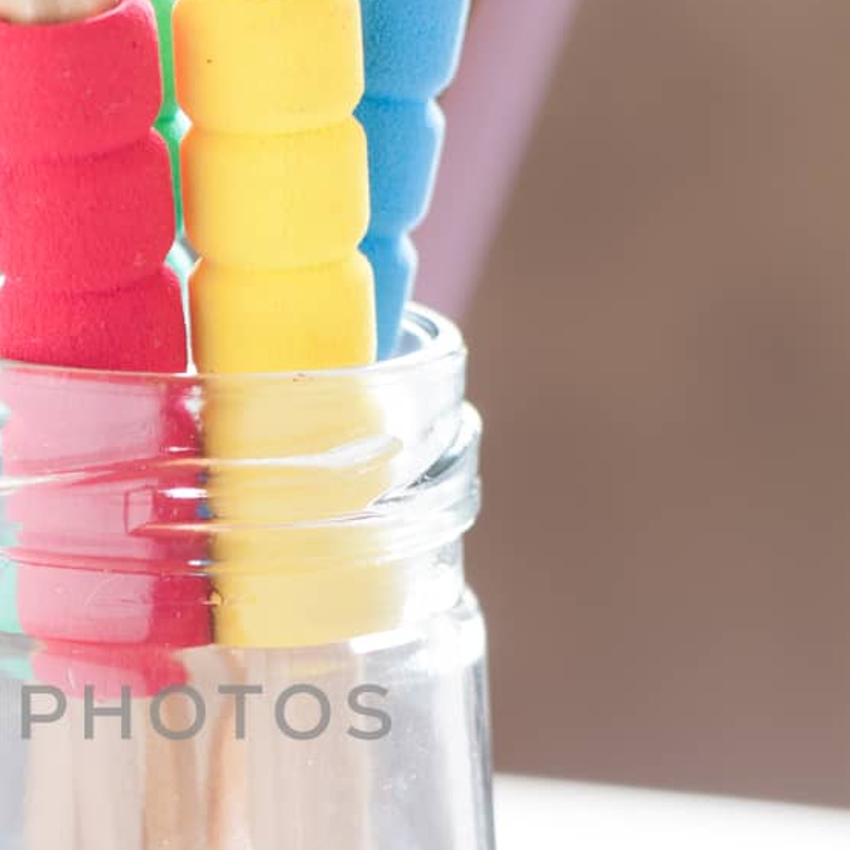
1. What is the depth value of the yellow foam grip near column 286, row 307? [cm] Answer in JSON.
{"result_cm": 21.7}
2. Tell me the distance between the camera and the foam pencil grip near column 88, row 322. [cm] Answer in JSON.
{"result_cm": 21.7}
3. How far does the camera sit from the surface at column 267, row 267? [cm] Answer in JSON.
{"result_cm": 21.5}
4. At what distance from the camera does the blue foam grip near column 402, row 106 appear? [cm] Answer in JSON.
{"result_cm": 22.7}
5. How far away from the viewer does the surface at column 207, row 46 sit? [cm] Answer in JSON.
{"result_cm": 20.9}
